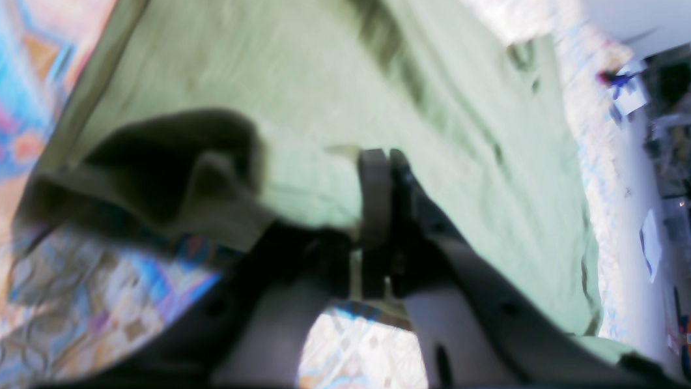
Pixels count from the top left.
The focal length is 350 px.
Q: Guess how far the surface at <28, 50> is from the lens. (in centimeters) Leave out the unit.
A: 15.5
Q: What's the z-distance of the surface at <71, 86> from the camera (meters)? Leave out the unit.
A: 0.162
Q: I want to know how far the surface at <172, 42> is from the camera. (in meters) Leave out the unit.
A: 0.193
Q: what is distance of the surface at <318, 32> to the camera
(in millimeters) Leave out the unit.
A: 258
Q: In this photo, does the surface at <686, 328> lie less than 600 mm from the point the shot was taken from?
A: No.
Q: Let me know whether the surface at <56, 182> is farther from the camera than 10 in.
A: No.
